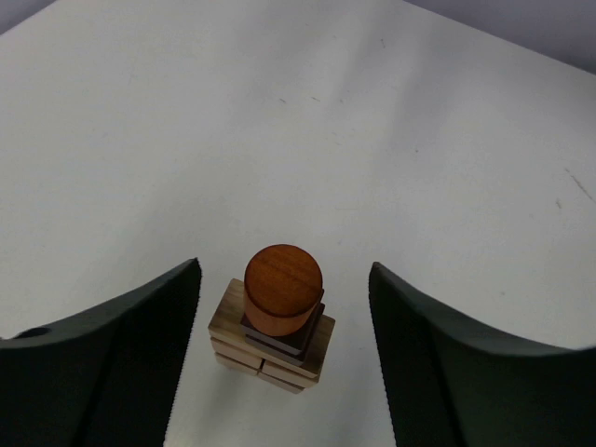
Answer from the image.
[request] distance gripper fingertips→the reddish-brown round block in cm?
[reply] About 0.6 cm.
